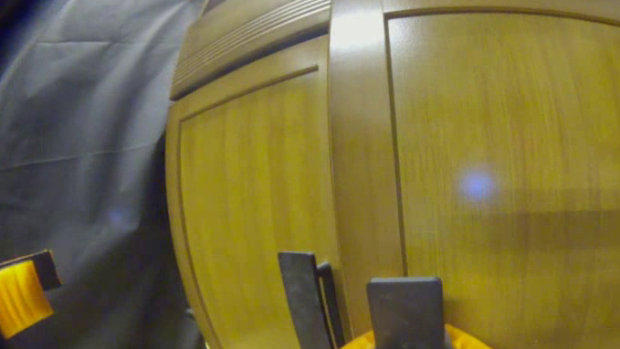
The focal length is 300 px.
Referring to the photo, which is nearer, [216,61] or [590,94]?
[590,94]

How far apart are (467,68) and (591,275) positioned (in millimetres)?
130

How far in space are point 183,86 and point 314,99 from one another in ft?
0.51

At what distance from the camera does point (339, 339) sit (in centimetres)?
14.6

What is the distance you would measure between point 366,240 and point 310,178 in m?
0.05

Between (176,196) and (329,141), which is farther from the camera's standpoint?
(176,196)

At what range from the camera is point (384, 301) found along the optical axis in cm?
9.8

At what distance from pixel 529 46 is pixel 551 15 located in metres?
0.03

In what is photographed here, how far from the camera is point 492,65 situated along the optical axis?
10.9cm

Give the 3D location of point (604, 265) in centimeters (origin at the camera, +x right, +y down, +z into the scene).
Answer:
(13.3, 4.6, 7.7)

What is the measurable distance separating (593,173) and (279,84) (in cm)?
18.5

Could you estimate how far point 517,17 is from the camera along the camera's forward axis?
4.03 inches

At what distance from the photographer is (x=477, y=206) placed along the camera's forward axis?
0.11 metres

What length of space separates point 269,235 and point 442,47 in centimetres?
16.0

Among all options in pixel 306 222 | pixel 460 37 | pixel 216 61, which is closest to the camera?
pixel 460 37

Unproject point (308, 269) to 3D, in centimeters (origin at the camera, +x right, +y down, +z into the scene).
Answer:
(-0.3, 5.2, 14.0)

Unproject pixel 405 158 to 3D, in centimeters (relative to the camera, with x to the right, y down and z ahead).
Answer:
(4.4, -0.9, 13.0)

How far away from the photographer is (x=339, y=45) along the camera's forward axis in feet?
0.48

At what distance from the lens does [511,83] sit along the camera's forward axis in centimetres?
10.5

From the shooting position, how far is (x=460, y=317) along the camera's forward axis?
0.11 meters

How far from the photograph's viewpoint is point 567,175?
0.299ft

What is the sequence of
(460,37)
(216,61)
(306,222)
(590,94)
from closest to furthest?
(590,94) → (460,37) → (306,222) → (216,61)

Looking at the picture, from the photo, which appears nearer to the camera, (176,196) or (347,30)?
(347,30)
